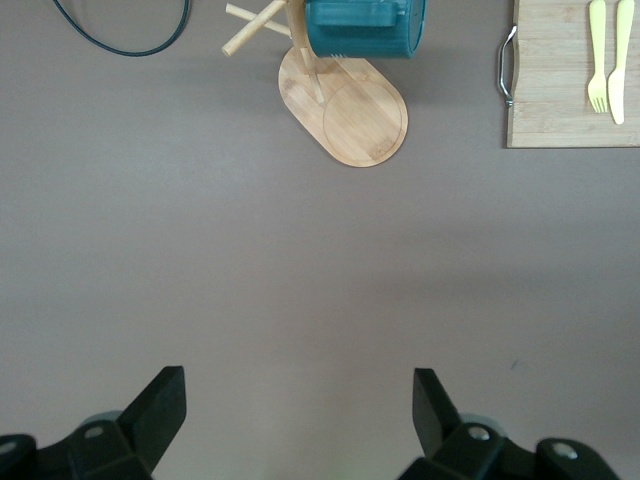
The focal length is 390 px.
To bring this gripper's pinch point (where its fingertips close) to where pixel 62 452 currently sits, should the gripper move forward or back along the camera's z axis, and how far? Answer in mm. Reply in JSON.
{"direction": "back", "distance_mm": 62}

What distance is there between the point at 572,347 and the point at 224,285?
0.590m

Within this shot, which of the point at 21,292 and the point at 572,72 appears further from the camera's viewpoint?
the point at 21,292

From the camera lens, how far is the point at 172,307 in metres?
0.636

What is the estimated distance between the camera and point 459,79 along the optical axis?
0.587 meters

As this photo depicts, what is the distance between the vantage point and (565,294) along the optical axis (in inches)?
24.96

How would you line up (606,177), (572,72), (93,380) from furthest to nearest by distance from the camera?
(93,380)
(606,177)
(572,72)

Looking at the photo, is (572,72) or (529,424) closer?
(572,72)

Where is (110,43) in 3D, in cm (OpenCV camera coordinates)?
(-32.1, -30.3, 57.9)

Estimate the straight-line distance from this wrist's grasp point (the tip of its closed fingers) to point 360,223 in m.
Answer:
0.469

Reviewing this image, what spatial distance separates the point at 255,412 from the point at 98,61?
0.614 m

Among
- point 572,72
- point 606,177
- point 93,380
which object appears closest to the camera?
point 572,72

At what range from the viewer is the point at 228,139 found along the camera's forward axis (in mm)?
599

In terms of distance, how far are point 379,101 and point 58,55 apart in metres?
0.490

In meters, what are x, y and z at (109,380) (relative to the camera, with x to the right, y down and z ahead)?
(-0.363, 0.231, 0.653)

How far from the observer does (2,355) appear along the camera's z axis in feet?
2.117

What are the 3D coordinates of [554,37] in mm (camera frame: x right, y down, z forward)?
(339, -303, 563)

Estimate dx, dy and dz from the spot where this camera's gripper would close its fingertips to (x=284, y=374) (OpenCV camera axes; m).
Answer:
(-0.055, 0.157, 0.488)

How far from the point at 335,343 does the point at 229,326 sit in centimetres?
17.8

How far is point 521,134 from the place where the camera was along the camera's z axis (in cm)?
58.2

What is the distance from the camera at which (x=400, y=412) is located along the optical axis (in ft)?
2.172

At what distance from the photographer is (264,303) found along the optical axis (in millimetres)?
635

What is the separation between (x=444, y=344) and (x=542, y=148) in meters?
0.348

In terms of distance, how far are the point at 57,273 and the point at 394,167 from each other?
0.571m

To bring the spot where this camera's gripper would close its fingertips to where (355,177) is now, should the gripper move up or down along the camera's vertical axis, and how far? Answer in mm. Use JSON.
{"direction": "up", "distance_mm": 167}

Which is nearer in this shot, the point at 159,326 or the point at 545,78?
the point at 545,78

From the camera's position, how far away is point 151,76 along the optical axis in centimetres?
58.6
